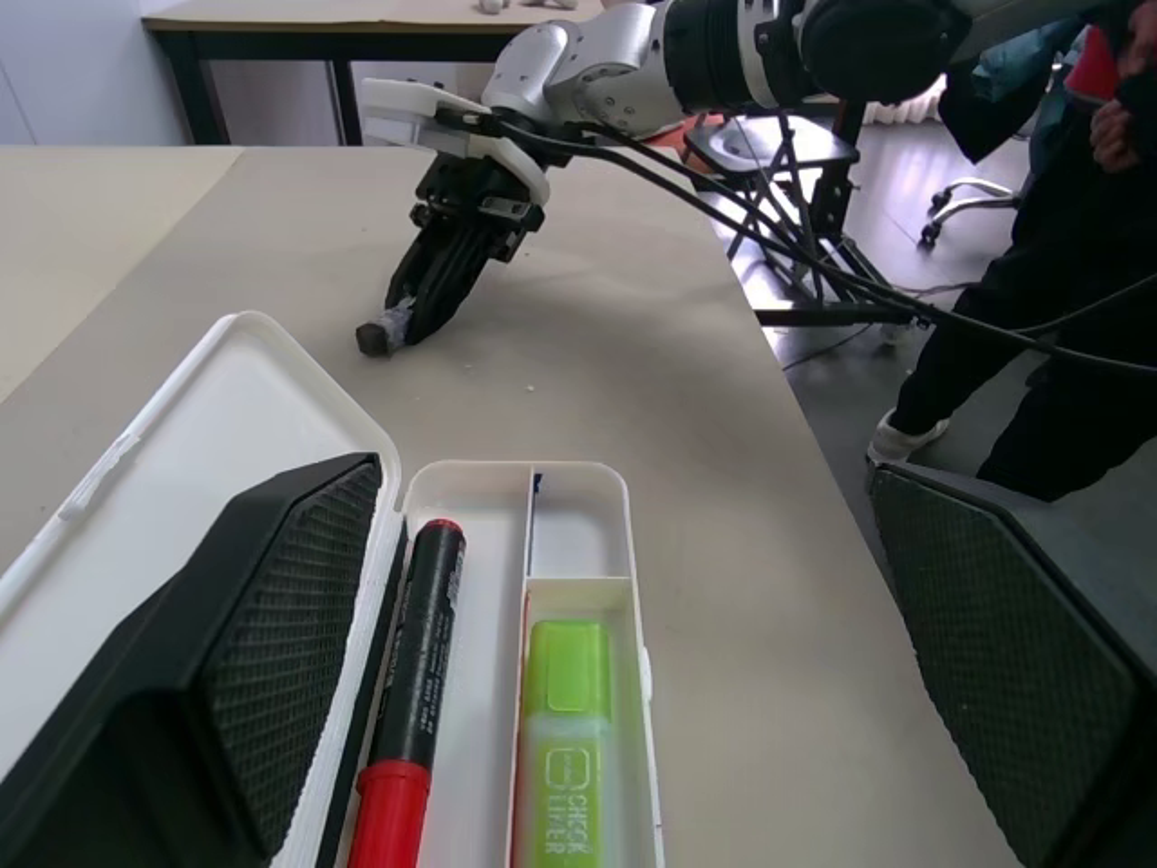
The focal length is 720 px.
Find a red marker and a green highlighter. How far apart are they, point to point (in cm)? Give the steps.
Red marker: at (395, 778), depth: about 17.7 cm
Green highlighter: at (568, 736), depth: about 18.6 cm
Difference across the image: about 4.3 cm
Depth difference = 18.6 - 17.7 = 0.9 cm
Straight-line distance = sqrt(difference across the image^2 + depth difference^2) = sqrt(4.3^2 + 0.9^2) = 4.4 cm
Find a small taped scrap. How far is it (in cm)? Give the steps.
Location: (384, 335)
Edges: (361, 350), (410, 317)
Size in the image = sqrt((410 - 361)^2 + (350 - 317)^2) = 59 px
True size: about 2.9 cm
Distance = focal length * true size / size in the image = 720 * 2.9 / 59 = 35.4 cm
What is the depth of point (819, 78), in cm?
29.3
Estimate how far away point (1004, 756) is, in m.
0.071
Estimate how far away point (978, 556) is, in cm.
7.5
